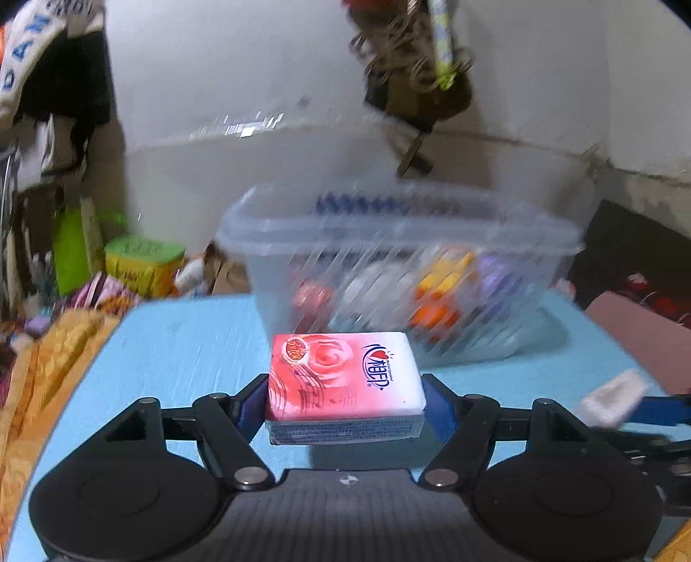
Comparing point [517, 535] with point [426, 341], the nearer to the camera is point [517, 535].
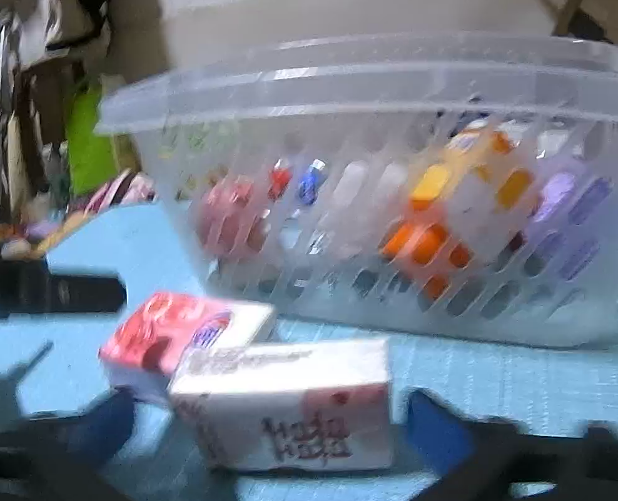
Comparing point [204, 59] with point [466, 240], the nearer to the camera is point [466, 240].
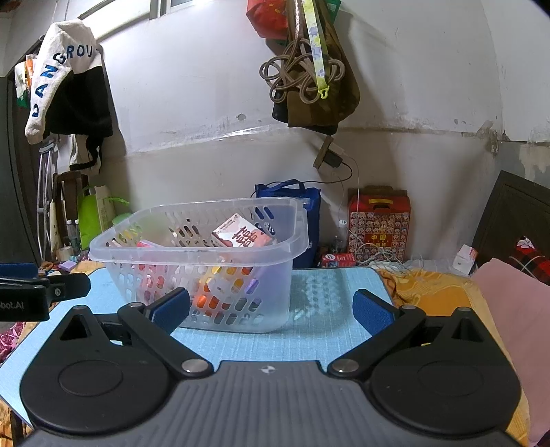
Comparing point [278, 17] with point [434, 248], the nearer to the camera is point [278, 17].
